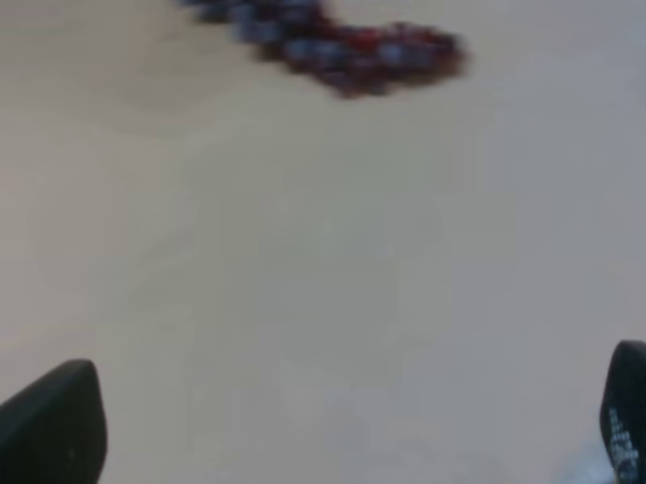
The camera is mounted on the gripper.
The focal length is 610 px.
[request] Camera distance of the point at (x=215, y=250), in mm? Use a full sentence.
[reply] Seen from the camera, the point at (x=215, y=250) lies at a depth of 427 mm.
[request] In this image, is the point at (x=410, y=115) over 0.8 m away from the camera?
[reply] No
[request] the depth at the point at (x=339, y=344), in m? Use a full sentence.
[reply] The point at (x=339, y=344) sits 0.387 m from the camera.
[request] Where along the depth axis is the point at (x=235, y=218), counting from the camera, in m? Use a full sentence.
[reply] Relative to the camera, the point at (x=235, y=218) sits at a depth of 0.443 m.
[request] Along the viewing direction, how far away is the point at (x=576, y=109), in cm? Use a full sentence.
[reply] Relative to the camera, the point at (x=576, y=109) sits at a depth of 49.2 cm.
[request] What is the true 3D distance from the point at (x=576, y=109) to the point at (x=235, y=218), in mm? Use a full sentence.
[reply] Going straight from the point at (x=576, y=109) to the point at (x=235, y=218) covers 284 mm.
